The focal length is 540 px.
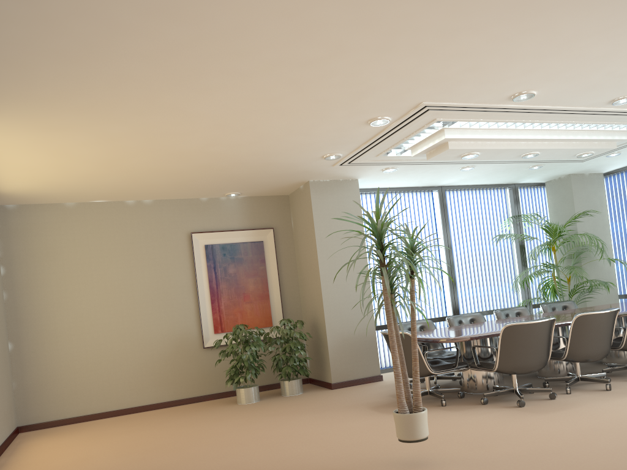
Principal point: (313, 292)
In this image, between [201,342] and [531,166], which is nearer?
[201,342]

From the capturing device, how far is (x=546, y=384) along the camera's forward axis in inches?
243

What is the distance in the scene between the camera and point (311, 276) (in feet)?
26.5

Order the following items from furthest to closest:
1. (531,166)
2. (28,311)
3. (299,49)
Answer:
(531,166) → (28,311) → (299,49)

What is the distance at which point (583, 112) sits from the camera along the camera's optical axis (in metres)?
5.96

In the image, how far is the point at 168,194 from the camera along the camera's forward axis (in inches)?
302

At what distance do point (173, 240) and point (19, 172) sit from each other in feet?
8.07

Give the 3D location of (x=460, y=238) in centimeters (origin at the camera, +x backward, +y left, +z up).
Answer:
(-963, -263, 96)

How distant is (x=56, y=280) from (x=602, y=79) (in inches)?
272

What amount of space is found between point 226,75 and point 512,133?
383cm

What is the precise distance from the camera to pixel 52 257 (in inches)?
291

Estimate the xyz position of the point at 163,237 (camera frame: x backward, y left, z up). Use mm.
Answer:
(-7948, 2213, 805)

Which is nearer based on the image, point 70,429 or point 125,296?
point 70,429

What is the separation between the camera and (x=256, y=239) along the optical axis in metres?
8.44

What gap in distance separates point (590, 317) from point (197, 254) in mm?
5292

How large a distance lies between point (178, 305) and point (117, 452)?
2912mm

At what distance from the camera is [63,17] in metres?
3.06

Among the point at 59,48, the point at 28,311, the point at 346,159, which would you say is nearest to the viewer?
the point at 59,48

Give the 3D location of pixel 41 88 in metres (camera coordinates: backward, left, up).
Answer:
(-3.91, 1.97, 1.48)

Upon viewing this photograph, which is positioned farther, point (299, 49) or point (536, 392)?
point (536, 392)

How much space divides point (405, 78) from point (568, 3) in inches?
51.8

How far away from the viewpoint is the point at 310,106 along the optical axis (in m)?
4.87

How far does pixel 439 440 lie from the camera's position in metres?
4.56
